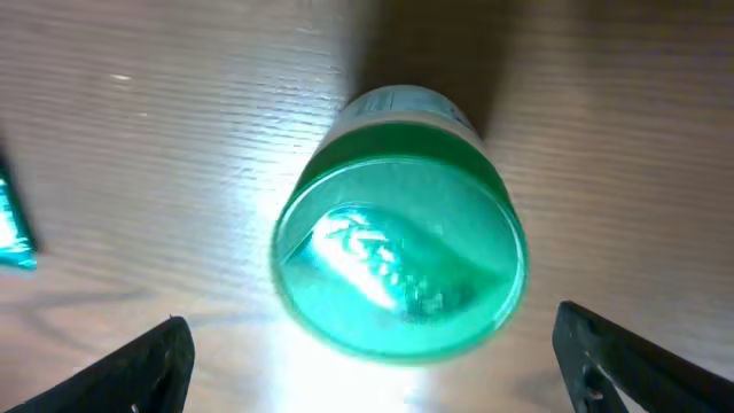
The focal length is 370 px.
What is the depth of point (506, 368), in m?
0.220
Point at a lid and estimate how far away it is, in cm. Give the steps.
Position in the image: (401, 265)
Edge pixels: (273, 256), (524, 256)
Size in pixels = 524 - 273 = 251 px
Real size ≈ 6.5 cm
Depth = focal length * real size / size in pixels = 370 * 6.5 / 251 = 9.6 cm
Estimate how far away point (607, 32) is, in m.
0.136
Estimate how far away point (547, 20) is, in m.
0.136
